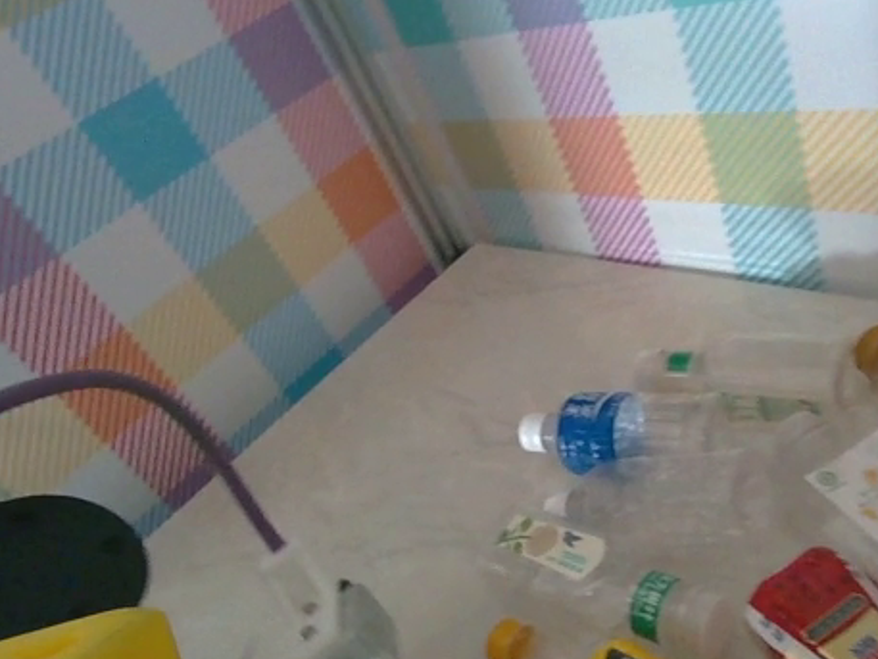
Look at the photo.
Q: Any idea how wide the white-capped bottle seen at (563, 573) is? Round it. Spell it out.
A: Five centimetres
Q: The white-capped bottle seen at (563, 573) length? Round it. Spell it out.
A: Sixteen centimetres
Q: Distance, the orange cap seen at (508, 640) to the white-capped bottle seen at (563, 573)? Round it. Spell it out.
A: Five centimetres
